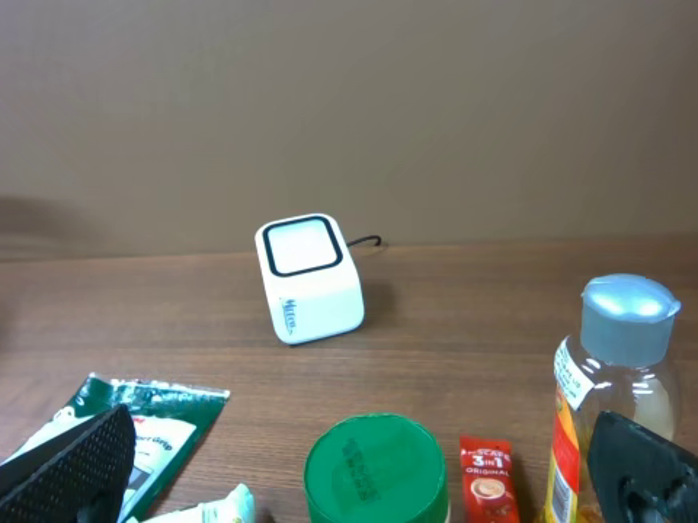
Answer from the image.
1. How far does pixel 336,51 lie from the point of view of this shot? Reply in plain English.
Close to 54.5 centimeters.
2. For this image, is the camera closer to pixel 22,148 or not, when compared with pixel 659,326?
No.
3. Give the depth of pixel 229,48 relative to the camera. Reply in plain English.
The camera is 56.6 centimeters from pixel 229,48.
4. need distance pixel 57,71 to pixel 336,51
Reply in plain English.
It's about 37.4 centimeters.
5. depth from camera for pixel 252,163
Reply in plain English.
I'd say 62.9 centimeters.
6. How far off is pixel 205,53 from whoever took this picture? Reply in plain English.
Maybe 57.4 centimeters.
